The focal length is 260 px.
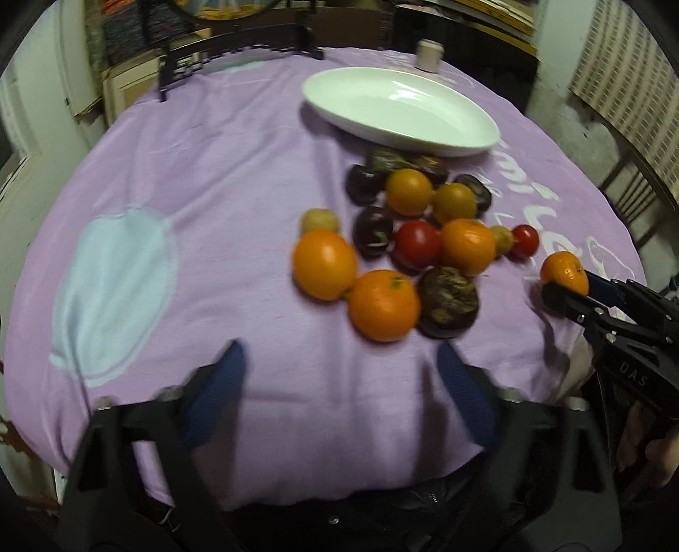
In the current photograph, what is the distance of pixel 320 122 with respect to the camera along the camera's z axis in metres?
0.263

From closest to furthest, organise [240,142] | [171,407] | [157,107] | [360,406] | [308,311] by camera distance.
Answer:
[171,407] → [360,406] → [308,311] → [240,142] → [157,107]

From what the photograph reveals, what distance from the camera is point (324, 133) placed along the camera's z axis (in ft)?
0.815

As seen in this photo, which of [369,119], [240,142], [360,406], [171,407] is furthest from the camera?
[369,119]

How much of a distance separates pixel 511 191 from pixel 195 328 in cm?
31.7

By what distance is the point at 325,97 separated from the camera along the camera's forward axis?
28.4 cm

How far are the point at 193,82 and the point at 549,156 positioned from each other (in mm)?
699

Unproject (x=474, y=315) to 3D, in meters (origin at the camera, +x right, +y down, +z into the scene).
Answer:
(0.074, 0.025, 0.128)

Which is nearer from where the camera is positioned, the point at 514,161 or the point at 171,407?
the point at 171,407

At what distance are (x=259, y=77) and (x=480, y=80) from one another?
131.1 centimetres

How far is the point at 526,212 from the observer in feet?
0.719

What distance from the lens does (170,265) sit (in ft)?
0.495

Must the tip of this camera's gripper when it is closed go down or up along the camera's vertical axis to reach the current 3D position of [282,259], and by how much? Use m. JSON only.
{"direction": "up", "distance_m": 0.041}

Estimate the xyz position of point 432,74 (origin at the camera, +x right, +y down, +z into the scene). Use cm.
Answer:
(22.1, -46.3, 46.3)

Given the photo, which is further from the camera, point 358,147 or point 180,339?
point 358,147

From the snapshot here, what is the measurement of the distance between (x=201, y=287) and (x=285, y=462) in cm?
11.2

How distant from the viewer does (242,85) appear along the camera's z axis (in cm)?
34.5

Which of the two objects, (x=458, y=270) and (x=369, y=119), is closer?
(x=458, y=270)

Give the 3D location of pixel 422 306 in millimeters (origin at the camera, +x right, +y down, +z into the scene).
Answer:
(46, 20, 138)

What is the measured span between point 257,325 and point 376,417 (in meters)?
0.079

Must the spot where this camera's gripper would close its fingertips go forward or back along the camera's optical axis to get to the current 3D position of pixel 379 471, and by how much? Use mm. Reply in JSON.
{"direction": "back", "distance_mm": 34}

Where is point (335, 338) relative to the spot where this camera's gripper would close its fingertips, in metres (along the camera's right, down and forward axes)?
(-0.002, 0.001, 0.005)

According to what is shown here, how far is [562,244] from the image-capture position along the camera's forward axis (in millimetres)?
200

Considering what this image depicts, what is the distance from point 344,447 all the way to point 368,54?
81.5cm

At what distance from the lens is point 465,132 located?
0.283m

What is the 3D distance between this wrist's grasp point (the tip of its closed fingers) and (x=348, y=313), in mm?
18

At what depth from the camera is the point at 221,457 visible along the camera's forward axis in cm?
9.2
